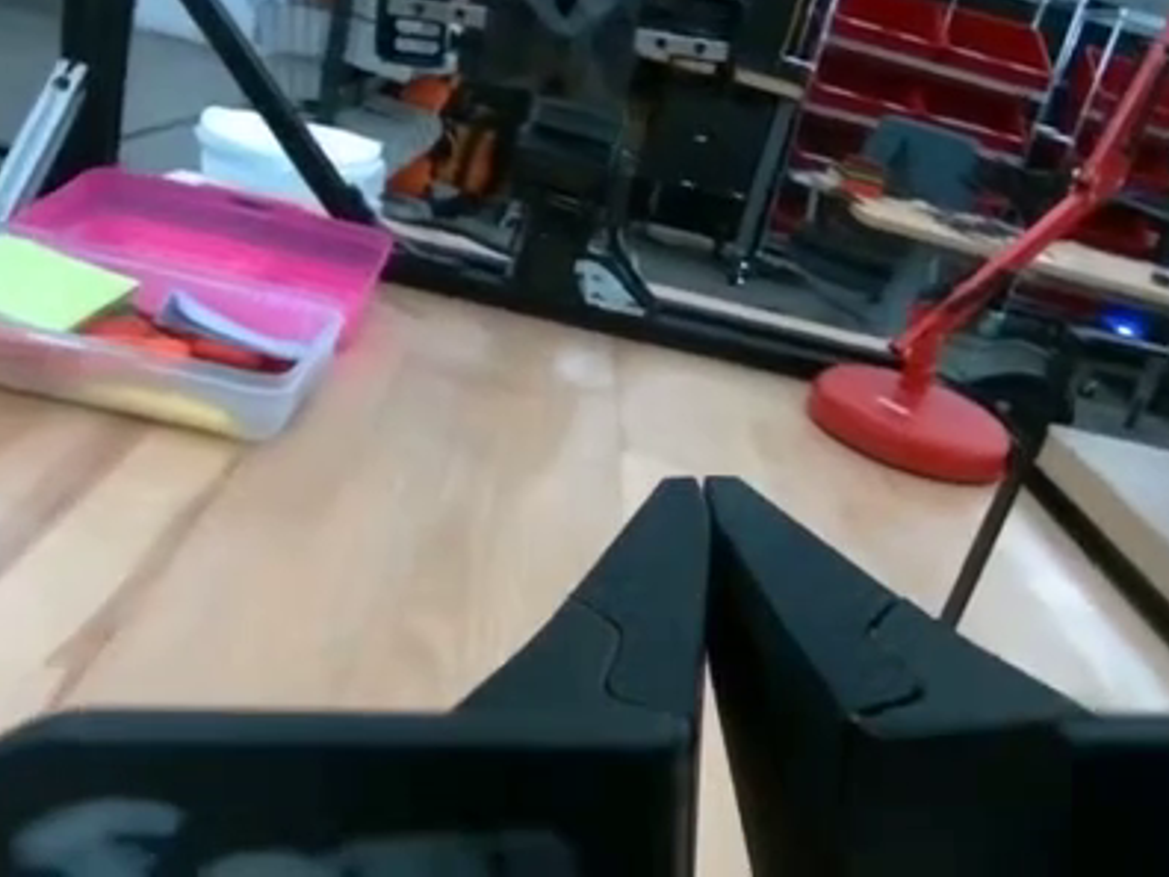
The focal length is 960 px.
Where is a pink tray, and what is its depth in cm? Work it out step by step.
Position in the image: (222, 231)
Edge pixels: (70, 185), (375, 288)
Apparent span = √((375 − 70)² + (288 − 185)²) = 322 px
True span ≈ 22.0 cm
Depth = focal length × true span / apparent span = 960 × 22.0 / 322 = 65.6 cm
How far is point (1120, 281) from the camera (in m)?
2.475
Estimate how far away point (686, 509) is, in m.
0.096
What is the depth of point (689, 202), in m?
4.344
